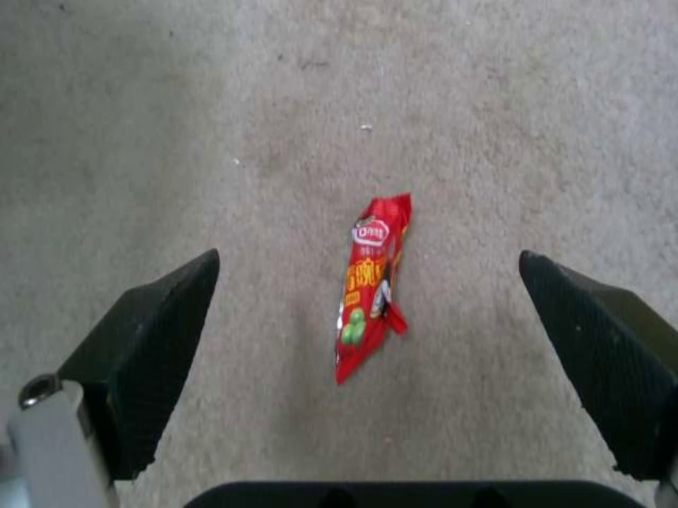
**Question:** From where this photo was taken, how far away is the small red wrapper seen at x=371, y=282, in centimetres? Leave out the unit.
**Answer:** 18.9

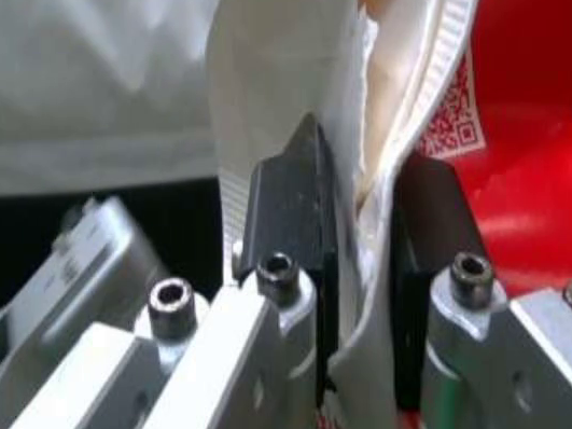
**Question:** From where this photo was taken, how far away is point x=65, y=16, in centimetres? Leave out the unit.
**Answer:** 44.9

